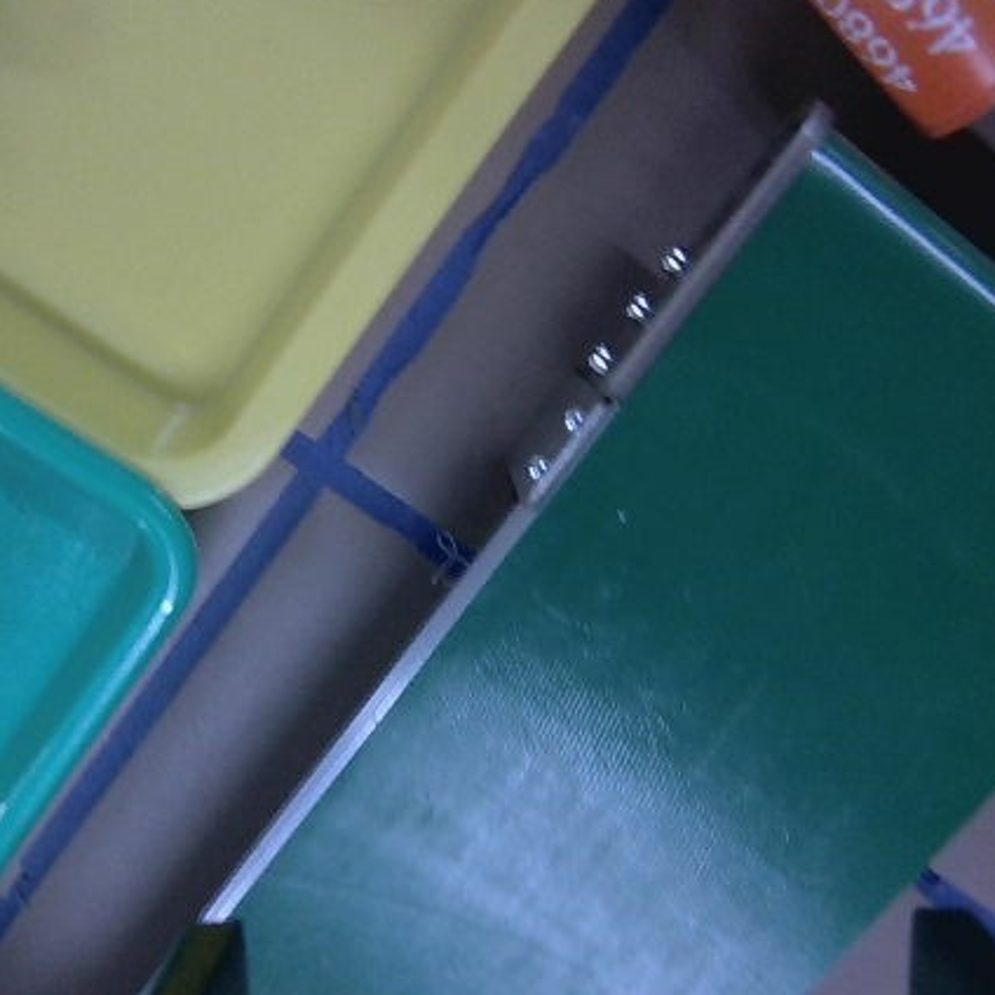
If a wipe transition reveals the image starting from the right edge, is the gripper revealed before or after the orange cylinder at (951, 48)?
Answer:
after
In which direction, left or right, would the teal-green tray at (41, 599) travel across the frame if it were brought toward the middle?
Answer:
right
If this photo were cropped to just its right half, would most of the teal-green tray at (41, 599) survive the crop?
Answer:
no
